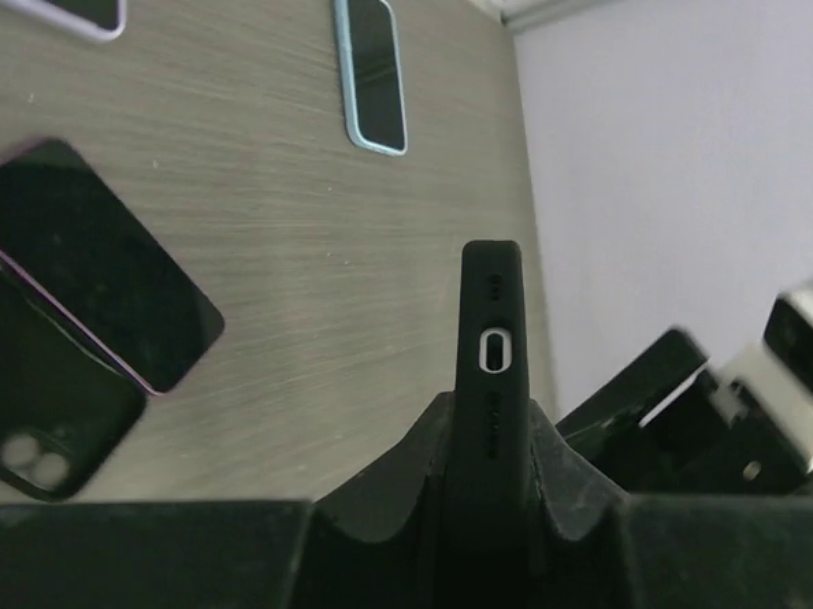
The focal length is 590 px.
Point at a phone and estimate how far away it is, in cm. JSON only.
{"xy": [34, 205], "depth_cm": 30.5}
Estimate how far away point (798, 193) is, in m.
0.747
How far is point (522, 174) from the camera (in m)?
0.860
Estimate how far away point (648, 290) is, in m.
0.850
